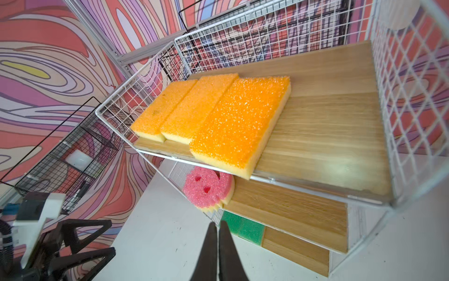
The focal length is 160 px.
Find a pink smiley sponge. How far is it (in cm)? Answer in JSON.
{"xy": [208, 189], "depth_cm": 31.5}
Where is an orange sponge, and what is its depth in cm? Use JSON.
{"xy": [228, 143], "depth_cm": 14.9}
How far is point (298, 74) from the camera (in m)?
0.201
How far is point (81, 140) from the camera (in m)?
0.608
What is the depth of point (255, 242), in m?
0.444
